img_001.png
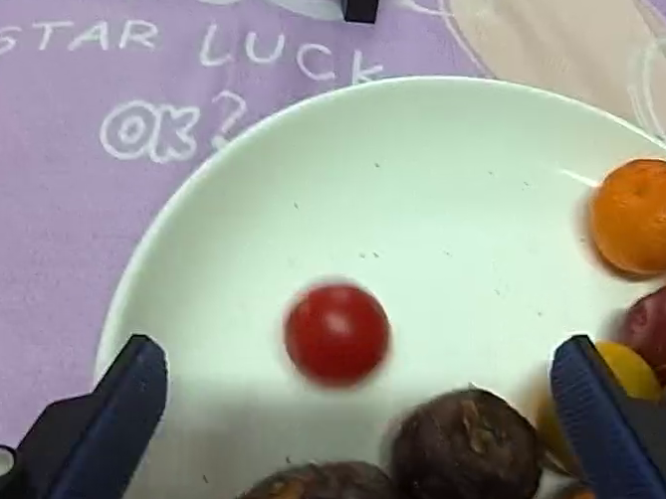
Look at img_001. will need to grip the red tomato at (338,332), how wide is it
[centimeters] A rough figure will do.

3 cm.

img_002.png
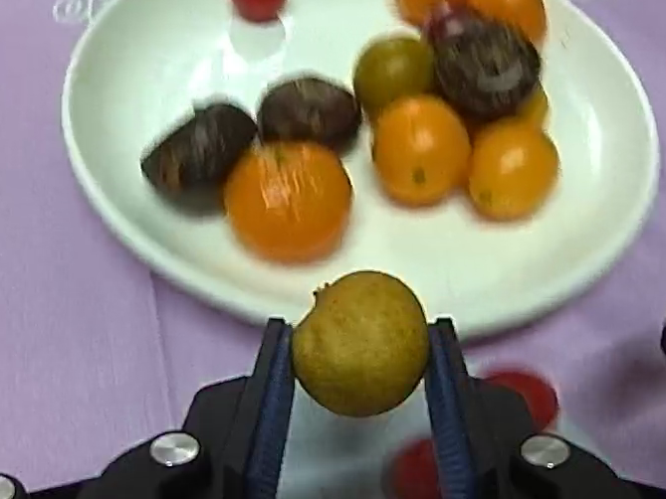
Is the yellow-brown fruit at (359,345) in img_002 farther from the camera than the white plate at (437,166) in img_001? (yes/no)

No.

